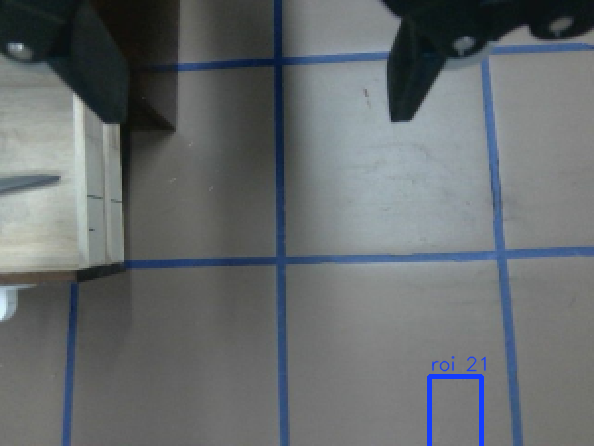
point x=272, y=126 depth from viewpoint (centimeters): 50.2
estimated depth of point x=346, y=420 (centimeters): 45.1
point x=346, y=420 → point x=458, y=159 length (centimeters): 30.5
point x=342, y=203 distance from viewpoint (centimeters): 48.3
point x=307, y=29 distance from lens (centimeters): 51.5
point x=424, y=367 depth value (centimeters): 45.2
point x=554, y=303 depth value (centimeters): 45.0
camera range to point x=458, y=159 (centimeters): 47.9
